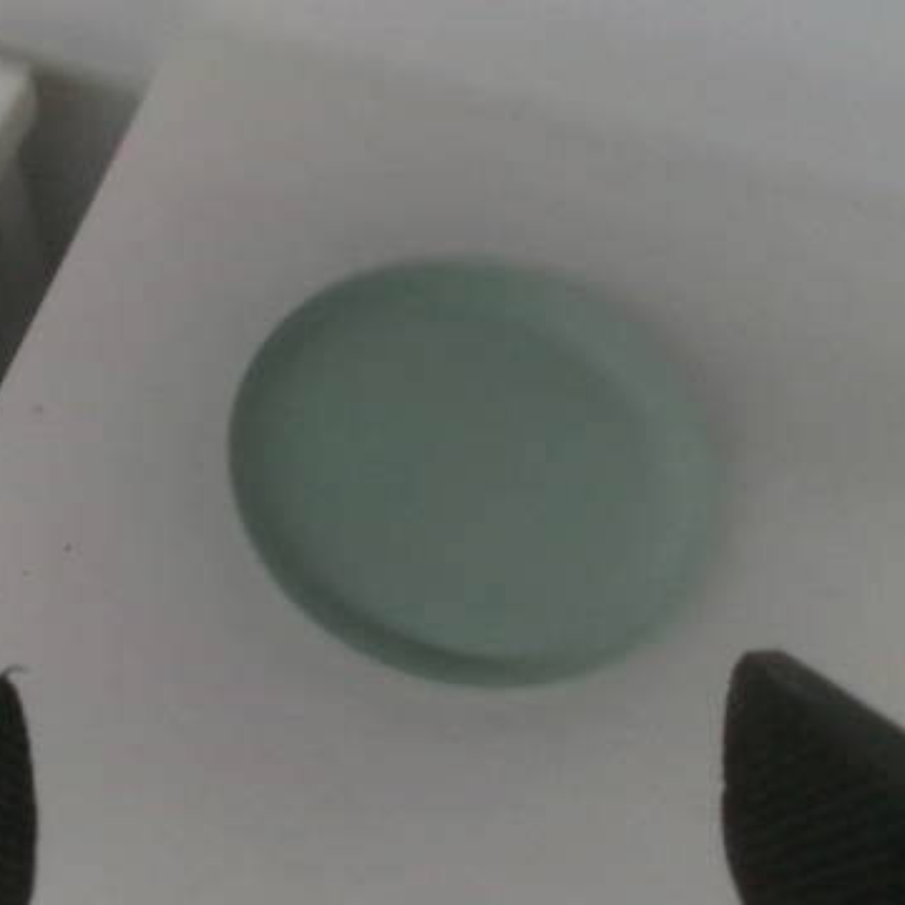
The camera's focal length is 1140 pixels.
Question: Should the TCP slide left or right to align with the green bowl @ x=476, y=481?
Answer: Right.

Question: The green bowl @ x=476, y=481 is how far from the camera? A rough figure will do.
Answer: Approx. 45 centimeters.

